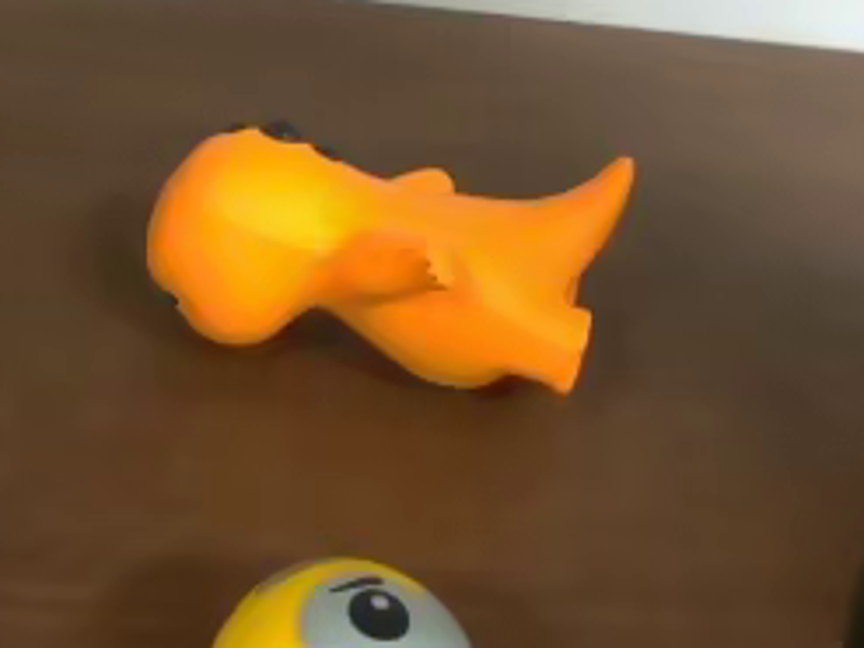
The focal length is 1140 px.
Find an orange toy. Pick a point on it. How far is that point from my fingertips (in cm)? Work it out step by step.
Where the fingertips would meet: pixel (309, 612), depth ≈ 9.5 cm
Orange toy: pixel (442, 271), depth ≈ 32.1 cm
Forward = object depth - fingertip depth = 32.1 - 9.5 = 22.6 cm
Right of the fingertips ≈ 3.5 cm
Down from the fingertips ≈ -1.6 cm
Distance = sqrt(forward^2 + right^2 + down^2) = sqrt(22.6^2 + 3.5^2 + (-1.6)^2) = 22.9 cm
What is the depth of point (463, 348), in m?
0.333
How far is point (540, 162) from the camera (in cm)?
48.8
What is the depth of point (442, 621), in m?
0.238
